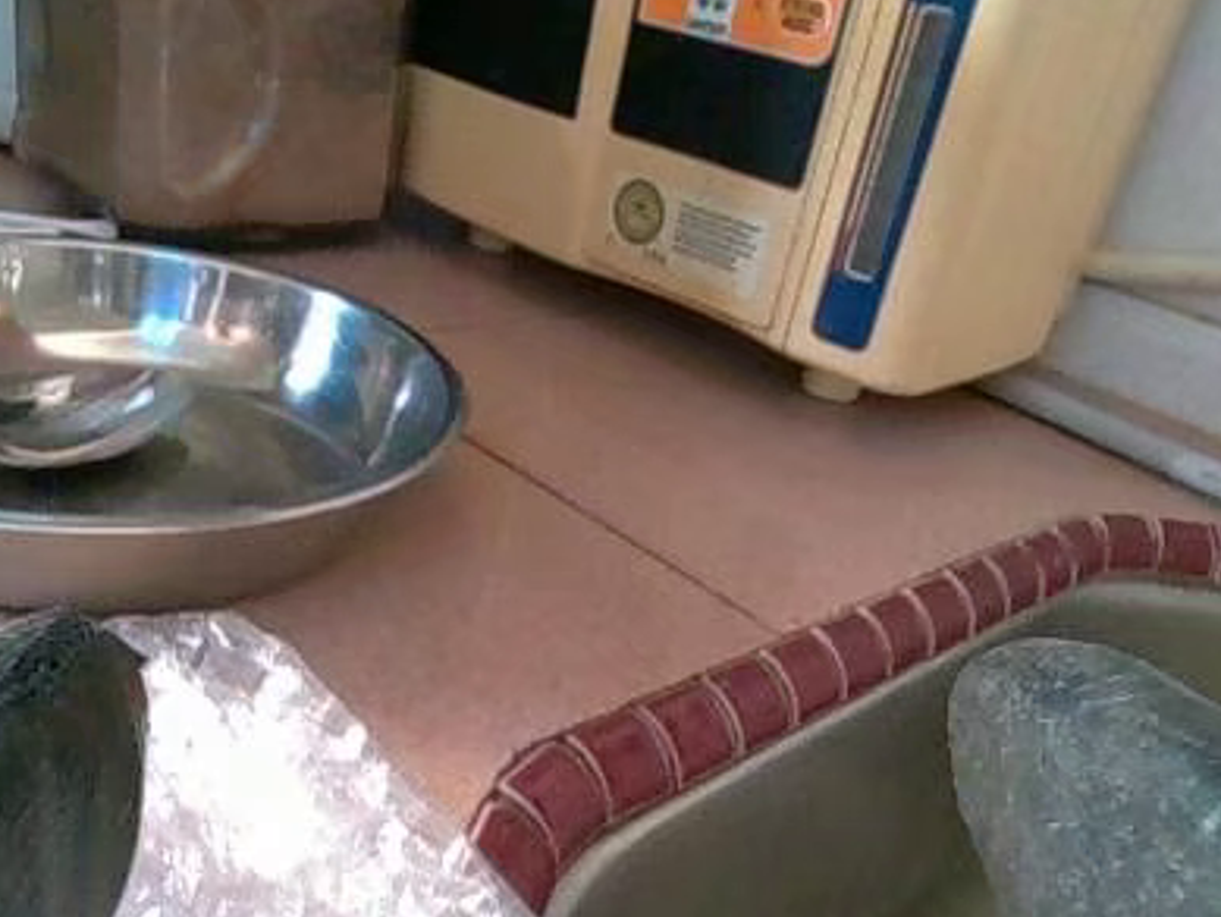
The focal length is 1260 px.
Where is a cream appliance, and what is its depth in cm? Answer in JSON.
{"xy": [839, 120], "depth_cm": 33.5}
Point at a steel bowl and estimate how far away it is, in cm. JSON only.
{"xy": [324, 409], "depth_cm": 30.3}
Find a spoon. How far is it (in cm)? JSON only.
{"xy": [64, 419], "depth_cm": 28.9}
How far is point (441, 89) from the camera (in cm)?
43.6
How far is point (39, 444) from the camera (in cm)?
28.0
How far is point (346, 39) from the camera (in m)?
0.412
